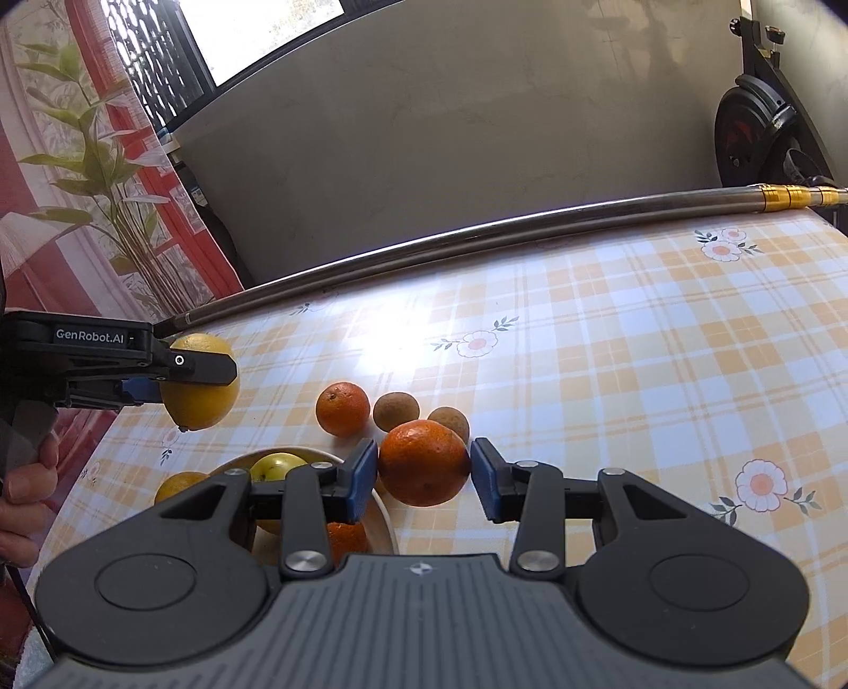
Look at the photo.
Q1. Tap the round orange at (x=422, y=465) on its right side, camera view. Does the round orange at (x=422, y=465) end up closer or farther, relative to the green apple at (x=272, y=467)?
A1. Closer

Q2. If you set aside whichever of the round orange at (x=422, y=465) and the green apple is farther from the camera, is the round orange at (x=422, y=465) what remains?
A2. Yes

Q3. If a scanner bar swept this photo starting at its right side, which would it pass over later, the green apple or the round orange at (x=422, y=465)?
A3. The green apple

Q4. If someone wrongly assumed the green apple and the round orange at (x=422, y=465) were equally far from the camera, would they overestimate or underestimate how big the green apple is compared with the round orange at (x=422, y=465)?
A4. Underestimate

